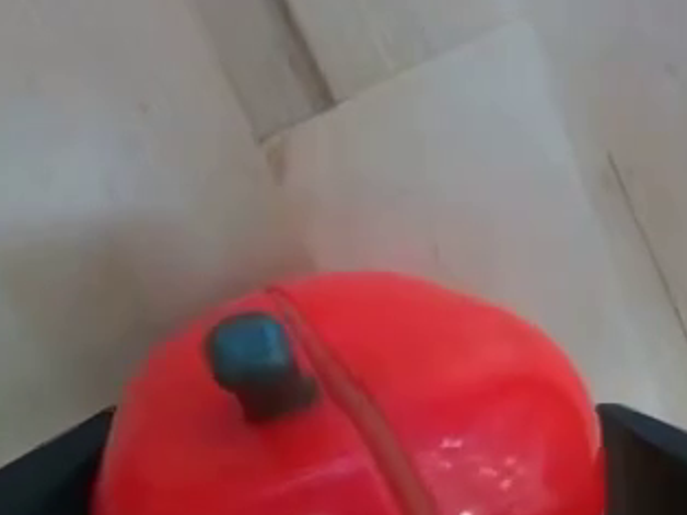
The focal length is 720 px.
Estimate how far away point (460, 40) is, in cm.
10.6
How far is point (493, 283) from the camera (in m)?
0.115
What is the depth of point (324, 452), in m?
0.069
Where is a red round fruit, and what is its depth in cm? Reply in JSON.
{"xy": [346, 502], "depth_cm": 6.8}
